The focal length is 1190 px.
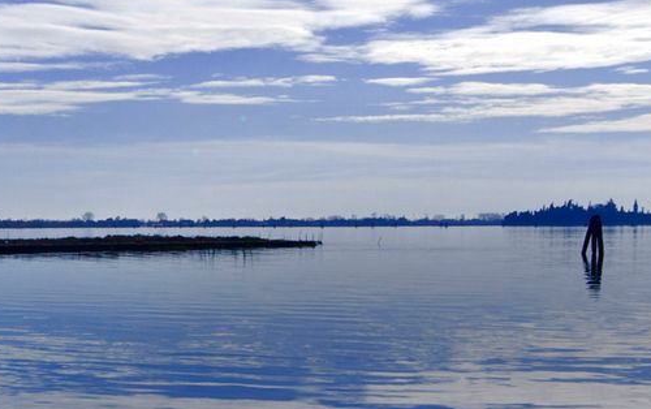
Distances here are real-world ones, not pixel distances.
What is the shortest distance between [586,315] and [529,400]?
20.4m

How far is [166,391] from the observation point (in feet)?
75.4

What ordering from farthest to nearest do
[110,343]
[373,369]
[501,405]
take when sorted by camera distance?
[110,343] → [373,369] → [501,405]

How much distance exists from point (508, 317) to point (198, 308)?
36.8ft

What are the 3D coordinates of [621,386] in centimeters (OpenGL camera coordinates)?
(594, -364, -2454)

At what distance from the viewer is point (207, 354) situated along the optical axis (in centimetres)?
2917

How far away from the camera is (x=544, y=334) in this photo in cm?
3529

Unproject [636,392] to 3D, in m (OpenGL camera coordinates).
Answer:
(6.01, -3.64, -23.72)

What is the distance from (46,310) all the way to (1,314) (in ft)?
6.62

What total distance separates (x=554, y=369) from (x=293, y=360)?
19.4ft

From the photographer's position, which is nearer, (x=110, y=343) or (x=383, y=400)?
(x=383, y=400)

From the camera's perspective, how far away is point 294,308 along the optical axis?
4423 cm

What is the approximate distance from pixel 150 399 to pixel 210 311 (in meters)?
20.1

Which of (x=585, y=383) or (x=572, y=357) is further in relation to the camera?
(x=572, y=357)

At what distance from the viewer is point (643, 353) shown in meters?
30.6

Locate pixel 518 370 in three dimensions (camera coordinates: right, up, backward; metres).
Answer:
(4.24, -3.64, -26.70)

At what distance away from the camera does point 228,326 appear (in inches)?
1442

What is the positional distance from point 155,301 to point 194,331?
1203cm

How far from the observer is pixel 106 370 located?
2592 cm

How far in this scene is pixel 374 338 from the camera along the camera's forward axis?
33403 mm

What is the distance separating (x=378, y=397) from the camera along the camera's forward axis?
73.6 ft

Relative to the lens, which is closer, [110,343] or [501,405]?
[501,405]

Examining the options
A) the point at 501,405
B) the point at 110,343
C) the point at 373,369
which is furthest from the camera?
the point at 110,343
